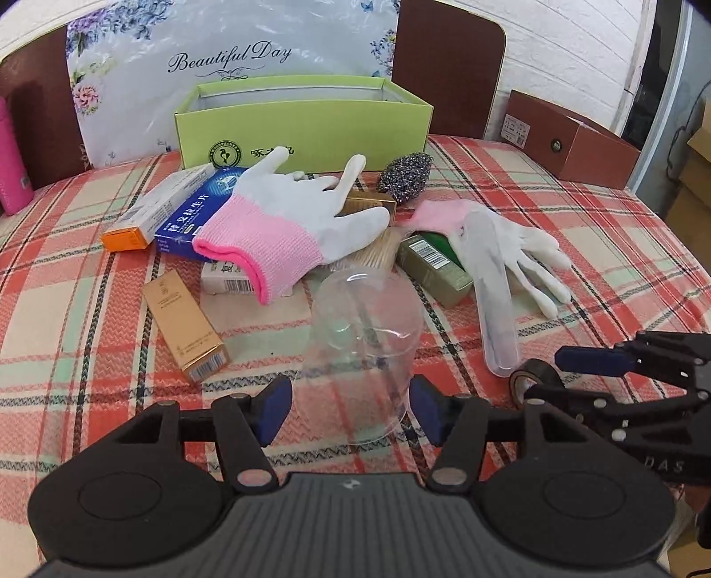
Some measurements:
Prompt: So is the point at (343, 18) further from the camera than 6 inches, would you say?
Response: Yes

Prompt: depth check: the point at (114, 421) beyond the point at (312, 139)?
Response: No

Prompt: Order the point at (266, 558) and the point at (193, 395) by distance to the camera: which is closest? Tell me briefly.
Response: The point at (266, 558).

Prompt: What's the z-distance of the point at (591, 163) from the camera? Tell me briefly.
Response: The camera is 17.4 inches from the point at (591, 163).

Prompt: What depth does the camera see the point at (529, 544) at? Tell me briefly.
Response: 1.5 inches from the camera.

